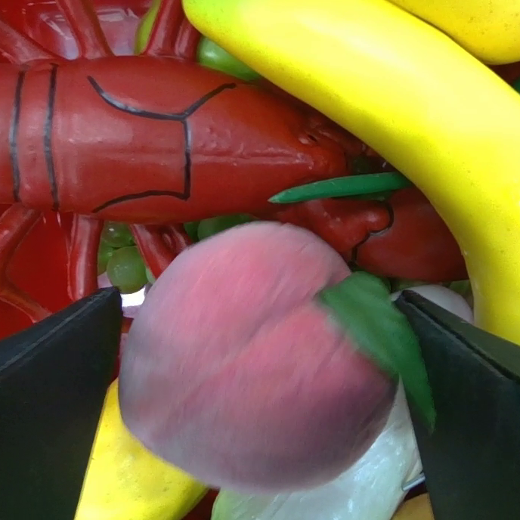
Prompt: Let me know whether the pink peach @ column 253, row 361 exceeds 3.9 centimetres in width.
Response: yep

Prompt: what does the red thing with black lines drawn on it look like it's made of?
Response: painted plastic

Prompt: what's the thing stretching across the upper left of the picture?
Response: a red toy lobster

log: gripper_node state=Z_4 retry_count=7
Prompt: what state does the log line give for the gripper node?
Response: the gripper node's state is Z_4.

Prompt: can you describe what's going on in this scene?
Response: a gripper with two dark fingers is around a pink toy peach with a green leaf. behind it is a pile of other fake food, including a red lobster, some green grapes and a big curved yellow banana.

